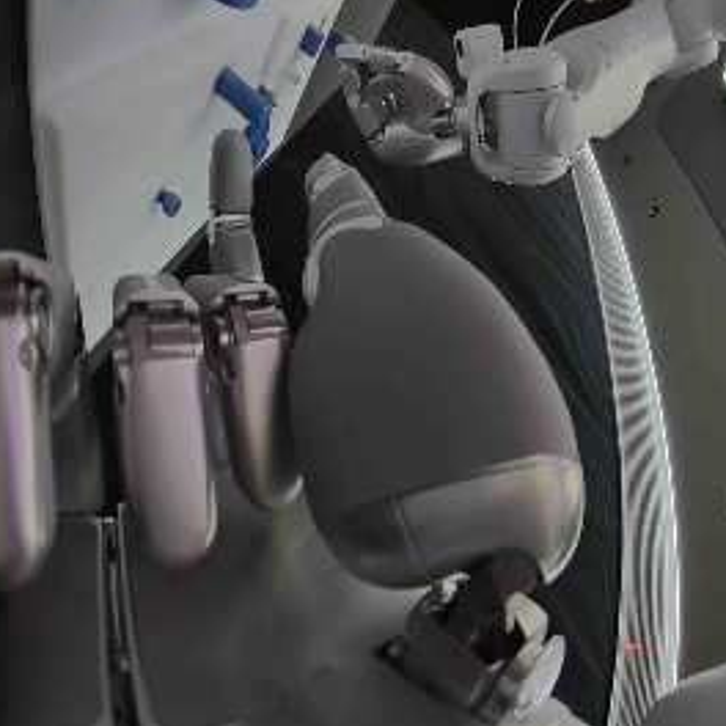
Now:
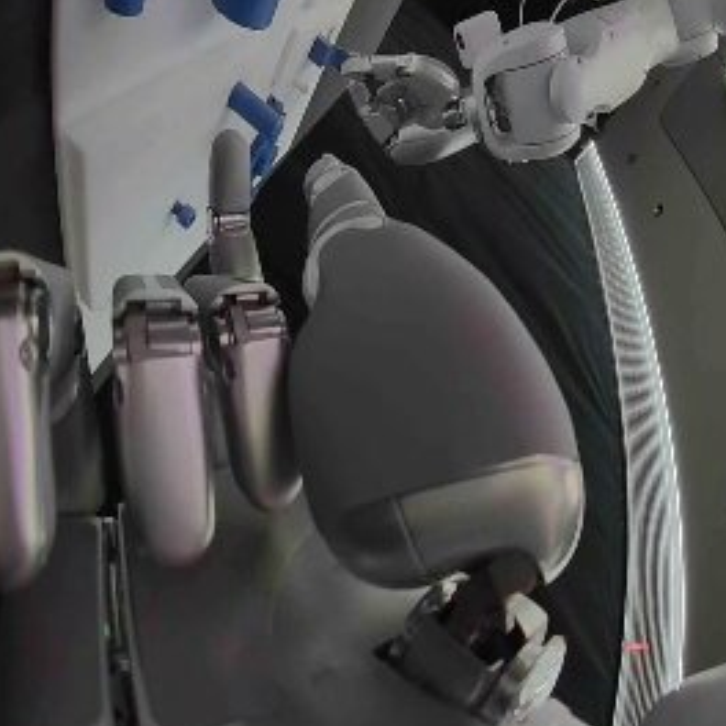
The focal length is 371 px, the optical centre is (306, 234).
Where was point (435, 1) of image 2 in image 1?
[432, 0]
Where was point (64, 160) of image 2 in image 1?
[42, 140]
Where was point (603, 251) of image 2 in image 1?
[598, 252]
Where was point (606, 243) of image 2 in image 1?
[601, 243]
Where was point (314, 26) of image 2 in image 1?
[306, 14]
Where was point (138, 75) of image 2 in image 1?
[120, 54]
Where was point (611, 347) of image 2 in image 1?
[606, 348]
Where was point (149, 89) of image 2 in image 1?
[131, 69]
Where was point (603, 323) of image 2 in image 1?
[598, 324]
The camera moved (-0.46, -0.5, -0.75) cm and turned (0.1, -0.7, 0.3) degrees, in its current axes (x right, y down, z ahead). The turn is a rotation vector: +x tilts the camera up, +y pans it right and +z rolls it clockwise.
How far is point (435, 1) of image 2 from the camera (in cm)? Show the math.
Same point in image 1: (432, 0)
Lens distortion: too large to triangulate
Depth by eye ≈ 246.9 cm
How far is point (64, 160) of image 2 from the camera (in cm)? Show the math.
Same point in image 1: (42, 140)
Lens distortion: too large to triangulate
Depth by eye ≈ 13.5 cm
